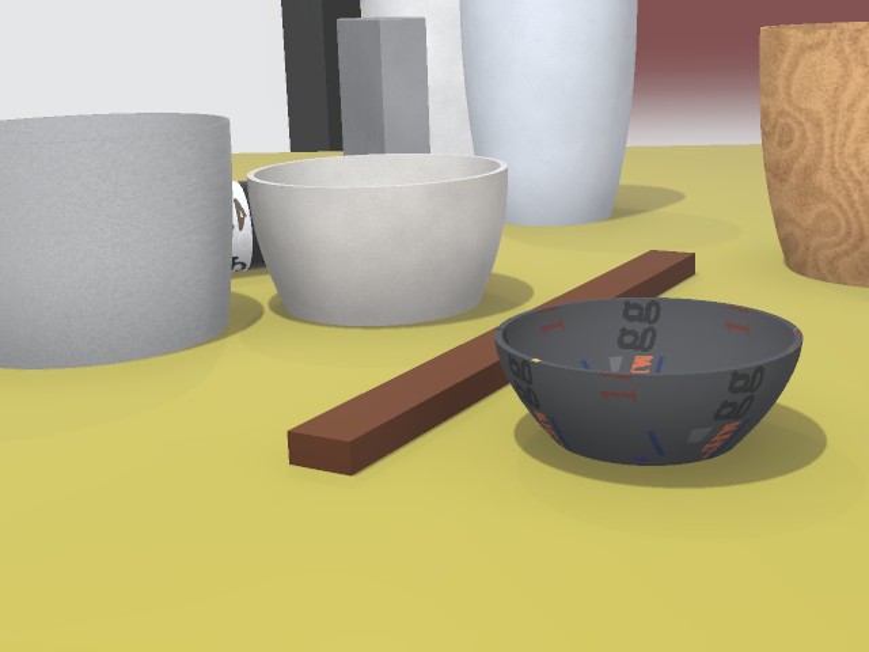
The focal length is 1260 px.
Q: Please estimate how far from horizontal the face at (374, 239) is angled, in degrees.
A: 81 deg.
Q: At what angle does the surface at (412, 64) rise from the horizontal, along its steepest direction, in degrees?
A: 90 deg.
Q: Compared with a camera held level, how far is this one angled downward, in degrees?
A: 14 deg.
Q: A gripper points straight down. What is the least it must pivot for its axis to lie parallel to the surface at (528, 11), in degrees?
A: 0 deg.
